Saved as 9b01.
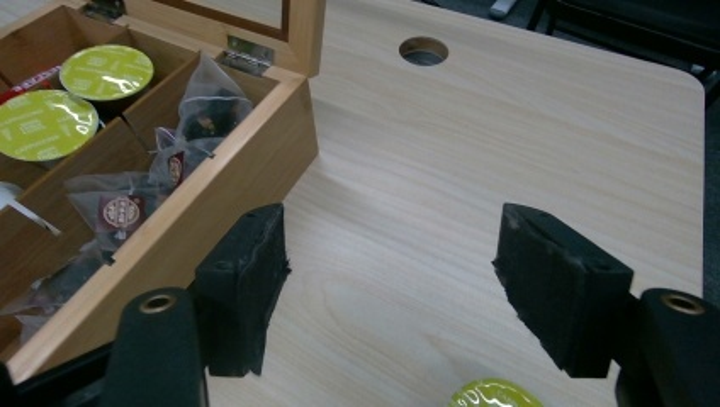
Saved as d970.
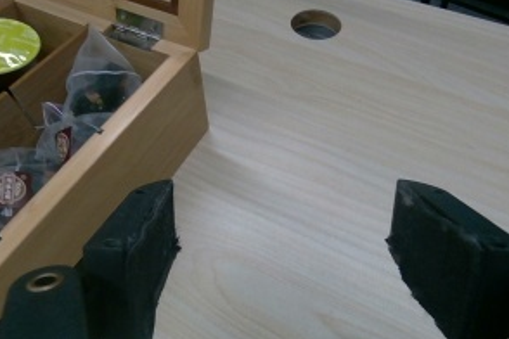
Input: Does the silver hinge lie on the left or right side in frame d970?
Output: left
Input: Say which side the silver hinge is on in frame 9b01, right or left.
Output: left
